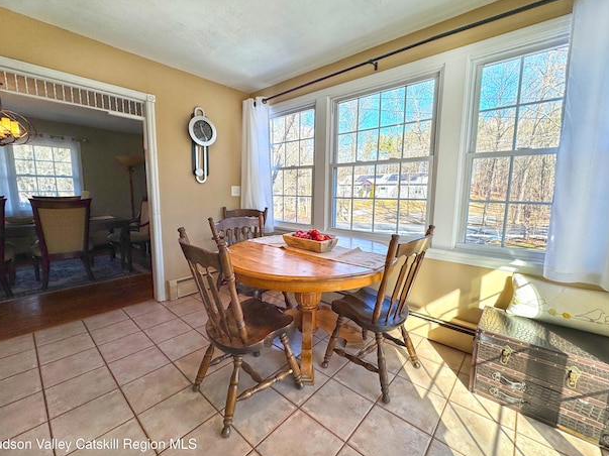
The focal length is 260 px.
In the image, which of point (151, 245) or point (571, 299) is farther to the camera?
point (151, 245)

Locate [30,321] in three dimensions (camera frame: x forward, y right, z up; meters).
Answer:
(2.29, -2.37, -0.81)

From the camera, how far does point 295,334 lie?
216 centimetres

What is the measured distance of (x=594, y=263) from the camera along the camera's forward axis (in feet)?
4.61

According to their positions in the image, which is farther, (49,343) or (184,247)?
(49,343)

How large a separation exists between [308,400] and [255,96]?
3.22 metres

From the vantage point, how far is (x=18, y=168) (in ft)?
14.1

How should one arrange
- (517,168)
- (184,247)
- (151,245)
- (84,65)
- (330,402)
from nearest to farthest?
(184,247)
(330,402)
(517,168)
(84,65)
(151,245)

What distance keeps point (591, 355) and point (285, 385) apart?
1577 mm

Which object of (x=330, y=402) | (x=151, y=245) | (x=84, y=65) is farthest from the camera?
(x=151, y=245)

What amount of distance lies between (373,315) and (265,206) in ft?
6.67

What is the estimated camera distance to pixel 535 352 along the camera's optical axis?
4.40ft

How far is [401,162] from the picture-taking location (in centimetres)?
222

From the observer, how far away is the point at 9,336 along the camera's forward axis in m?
2.05

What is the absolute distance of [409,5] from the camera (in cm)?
175

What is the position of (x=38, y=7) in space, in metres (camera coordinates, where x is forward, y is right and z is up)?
(1.79, -1.83, 1.53)

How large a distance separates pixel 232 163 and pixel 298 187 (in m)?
0.91

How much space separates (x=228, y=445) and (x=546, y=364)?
5.29 ft

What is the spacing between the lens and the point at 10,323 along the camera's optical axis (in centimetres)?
225

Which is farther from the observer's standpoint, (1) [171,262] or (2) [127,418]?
(1) [171,262]

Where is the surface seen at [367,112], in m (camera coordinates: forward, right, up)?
(2.39, 0.59, 1.08)

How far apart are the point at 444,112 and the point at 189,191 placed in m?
2.54

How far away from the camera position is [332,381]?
1.62 m
